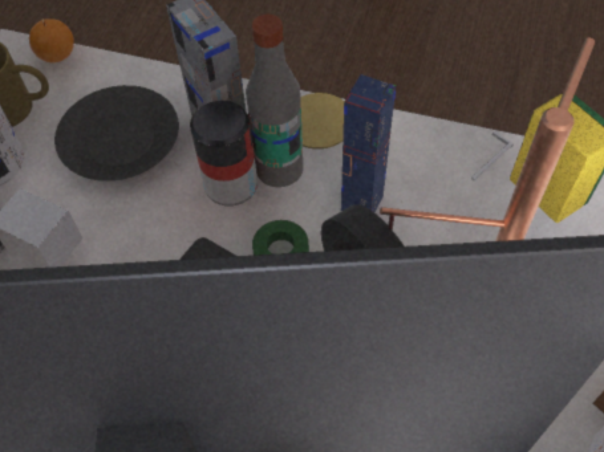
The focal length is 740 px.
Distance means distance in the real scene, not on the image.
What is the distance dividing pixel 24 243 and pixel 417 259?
0.616 m

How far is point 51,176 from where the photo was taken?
3.049 feet

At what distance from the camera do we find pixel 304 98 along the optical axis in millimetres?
984

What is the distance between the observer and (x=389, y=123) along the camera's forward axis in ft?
2.547

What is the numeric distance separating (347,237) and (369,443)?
0.149 metres

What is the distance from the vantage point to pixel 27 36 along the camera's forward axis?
1072 millimetres

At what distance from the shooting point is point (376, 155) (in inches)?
30.45

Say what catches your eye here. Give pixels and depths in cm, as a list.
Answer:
- box (367, 142): 76.3 cm
- plate (116, 133): 96.1 cm

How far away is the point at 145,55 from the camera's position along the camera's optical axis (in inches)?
89.97

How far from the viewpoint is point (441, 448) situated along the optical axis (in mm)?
544

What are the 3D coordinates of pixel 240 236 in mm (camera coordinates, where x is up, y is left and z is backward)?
(-13, 72, -872)

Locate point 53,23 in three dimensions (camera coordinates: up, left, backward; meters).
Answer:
(0.277, 0.338, -1.007)

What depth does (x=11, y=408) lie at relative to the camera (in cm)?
43.0
